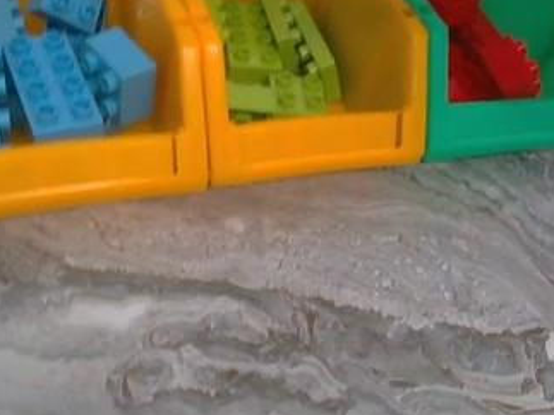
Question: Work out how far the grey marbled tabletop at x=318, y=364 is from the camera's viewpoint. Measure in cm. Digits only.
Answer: 31

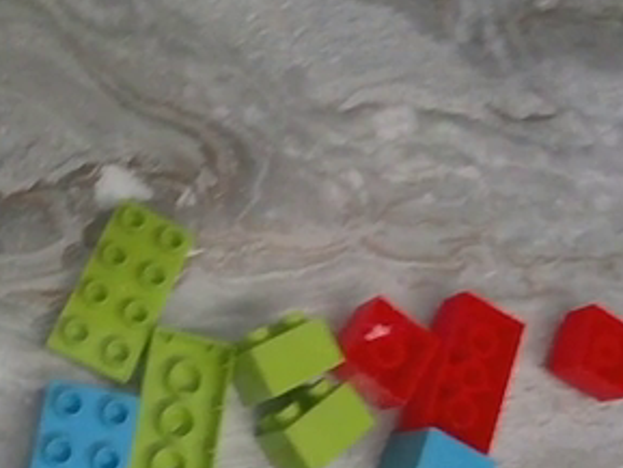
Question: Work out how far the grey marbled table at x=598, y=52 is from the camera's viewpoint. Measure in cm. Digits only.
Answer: 46

